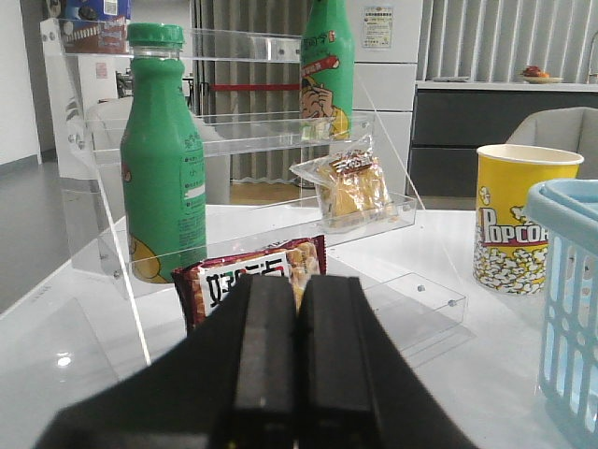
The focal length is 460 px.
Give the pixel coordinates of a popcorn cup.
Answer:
[519, 220]

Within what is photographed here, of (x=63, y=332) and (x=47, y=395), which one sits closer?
(x=47, y=395)

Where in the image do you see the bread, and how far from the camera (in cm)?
(354, 190), 50.9 cm

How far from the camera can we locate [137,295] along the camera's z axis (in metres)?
0.370

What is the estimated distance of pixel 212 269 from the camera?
35.8 cm

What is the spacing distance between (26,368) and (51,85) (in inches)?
10.94

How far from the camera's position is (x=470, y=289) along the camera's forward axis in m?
0.607

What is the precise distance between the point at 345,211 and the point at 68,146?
29.3cm

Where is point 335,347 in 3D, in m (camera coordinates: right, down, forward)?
(0.007, 0.026, 0.083)

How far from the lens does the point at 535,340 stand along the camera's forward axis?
1.628ft

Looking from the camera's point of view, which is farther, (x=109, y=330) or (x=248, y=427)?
(x=109, y=330)

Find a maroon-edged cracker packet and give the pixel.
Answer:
[252,268]

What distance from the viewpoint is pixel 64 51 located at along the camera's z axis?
437 millimetres

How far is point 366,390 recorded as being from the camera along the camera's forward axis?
73 mm

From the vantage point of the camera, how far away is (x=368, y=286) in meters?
0.597

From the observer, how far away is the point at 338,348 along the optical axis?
3.28 inches

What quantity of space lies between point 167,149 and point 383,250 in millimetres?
463

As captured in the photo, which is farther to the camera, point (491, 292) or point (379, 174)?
point (491, 292)

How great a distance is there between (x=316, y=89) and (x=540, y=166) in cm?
27.1

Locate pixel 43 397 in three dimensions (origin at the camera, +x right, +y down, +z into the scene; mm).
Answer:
(-223, 168, 401)
